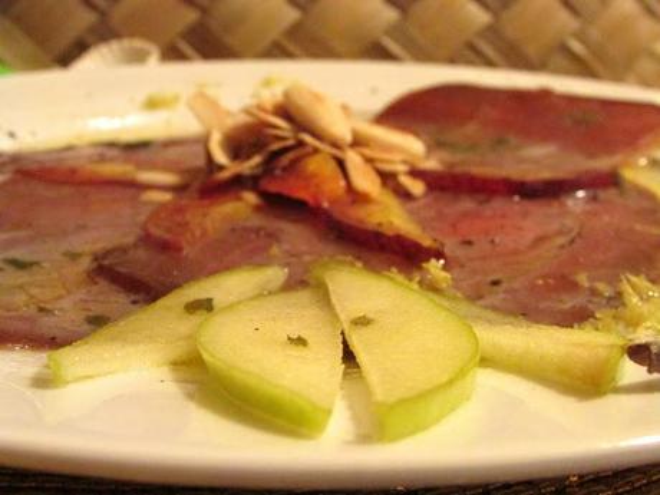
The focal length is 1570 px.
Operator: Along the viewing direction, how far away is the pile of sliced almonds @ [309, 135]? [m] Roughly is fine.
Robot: Approx. 0.43 m.
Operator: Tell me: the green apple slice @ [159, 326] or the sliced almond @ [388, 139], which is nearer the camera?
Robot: The green apple slice.
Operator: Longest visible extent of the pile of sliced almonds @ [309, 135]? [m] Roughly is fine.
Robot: Approx. 0.06 m.
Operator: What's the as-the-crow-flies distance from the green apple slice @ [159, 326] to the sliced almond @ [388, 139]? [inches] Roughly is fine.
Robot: Approx. 5 in.
